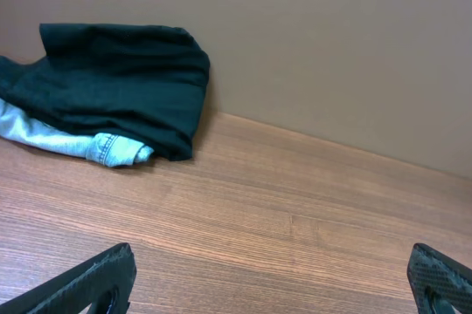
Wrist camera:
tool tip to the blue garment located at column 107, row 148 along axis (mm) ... 252
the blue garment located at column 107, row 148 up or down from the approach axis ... down
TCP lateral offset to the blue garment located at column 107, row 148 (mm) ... left: 209
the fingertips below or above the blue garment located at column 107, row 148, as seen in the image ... below
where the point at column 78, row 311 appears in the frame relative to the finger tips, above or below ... below
